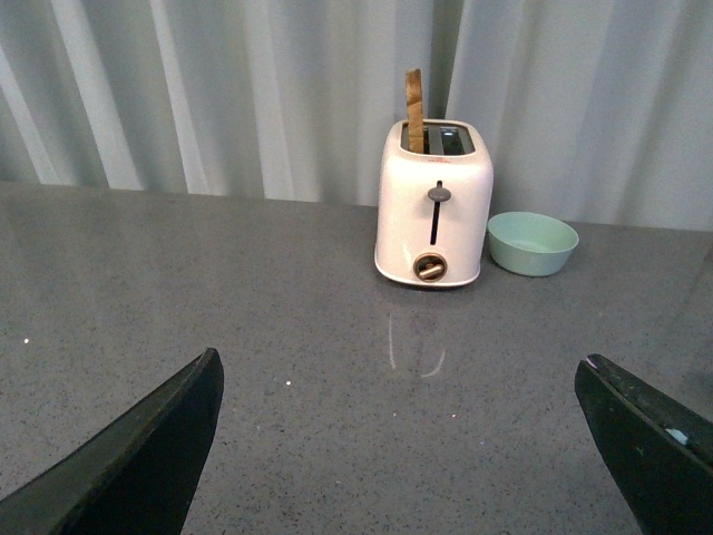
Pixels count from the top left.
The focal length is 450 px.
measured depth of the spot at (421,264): 52.6 cm
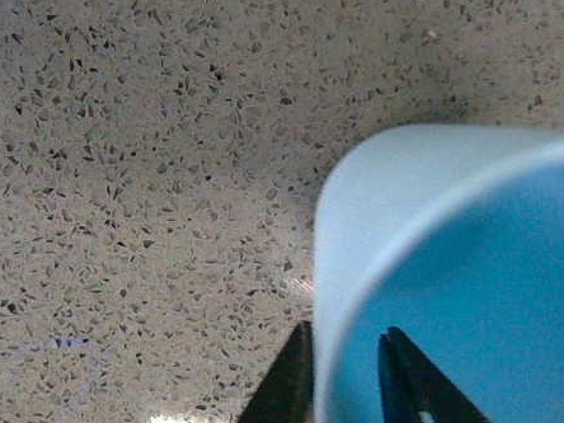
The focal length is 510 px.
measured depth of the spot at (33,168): 14.3 cm
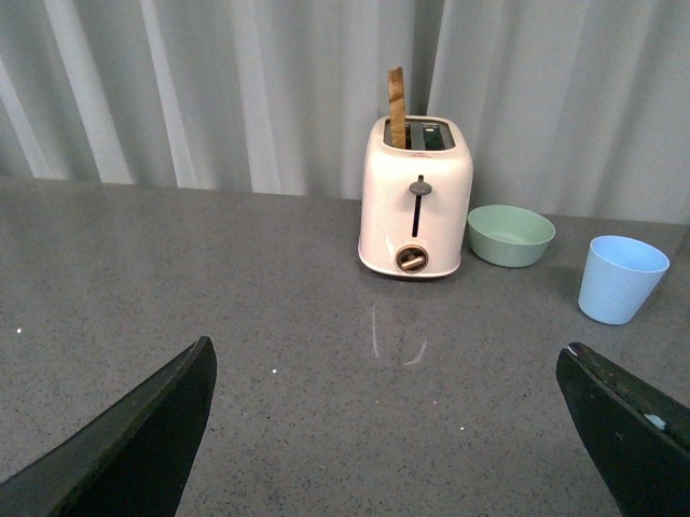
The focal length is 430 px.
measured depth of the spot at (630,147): 66.7 cm
